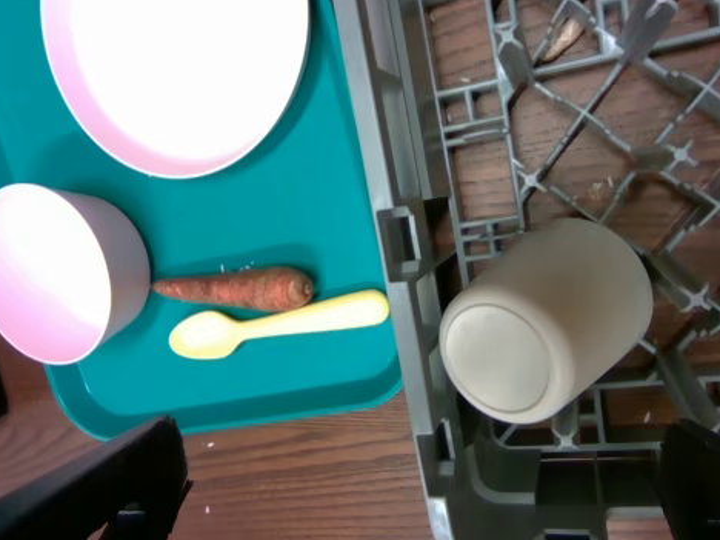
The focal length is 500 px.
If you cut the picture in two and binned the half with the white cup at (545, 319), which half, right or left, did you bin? right
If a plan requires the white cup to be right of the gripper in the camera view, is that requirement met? yes
